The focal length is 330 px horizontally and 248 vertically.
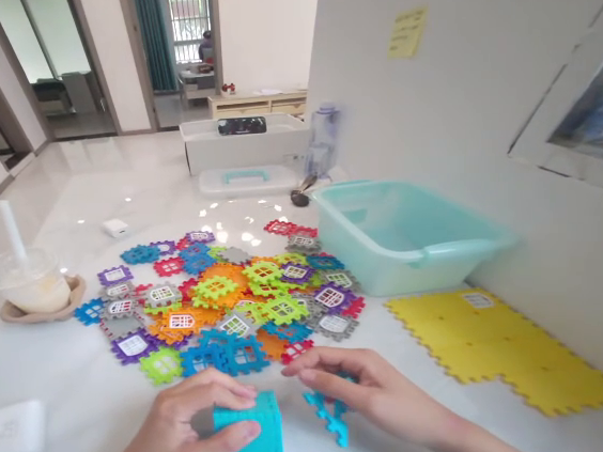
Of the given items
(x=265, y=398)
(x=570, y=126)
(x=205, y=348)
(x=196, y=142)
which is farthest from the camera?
(x=196, y=142)

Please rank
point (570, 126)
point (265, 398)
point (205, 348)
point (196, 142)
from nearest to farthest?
point (265, 398), point (205, 348), point (570, 126), point (196, 142)

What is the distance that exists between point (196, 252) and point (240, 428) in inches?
14.77

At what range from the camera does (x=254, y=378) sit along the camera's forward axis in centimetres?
36.1

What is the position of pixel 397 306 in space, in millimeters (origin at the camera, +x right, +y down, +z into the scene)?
(122, 146, 493)

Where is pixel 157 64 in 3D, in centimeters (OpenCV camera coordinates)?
(-259.5, -385.1, 582.3)

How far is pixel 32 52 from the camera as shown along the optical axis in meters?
5.201

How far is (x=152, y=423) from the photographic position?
0.743 ft

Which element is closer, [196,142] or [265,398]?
[265,398]

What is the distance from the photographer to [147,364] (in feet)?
1.148

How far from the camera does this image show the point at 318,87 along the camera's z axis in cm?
88.3

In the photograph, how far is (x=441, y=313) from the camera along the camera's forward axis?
489 mm

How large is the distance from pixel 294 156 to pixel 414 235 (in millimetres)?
508

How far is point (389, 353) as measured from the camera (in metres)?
0.417

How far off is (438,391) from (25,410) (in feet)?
1.417

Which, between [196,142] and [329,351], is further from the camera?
[196,142]

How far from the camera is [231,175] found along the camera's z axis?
2.897ft

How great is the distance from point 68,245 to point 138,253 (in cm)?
16.3

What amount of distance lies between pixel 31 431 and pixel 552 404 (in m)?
0.512

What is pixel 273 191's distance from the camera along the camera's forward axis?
85.1 centimetres

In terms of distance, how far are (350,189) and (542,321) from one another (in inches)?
13.14

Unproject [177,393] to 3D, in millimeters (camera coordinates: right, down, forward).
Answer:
(-102, 186, 246)
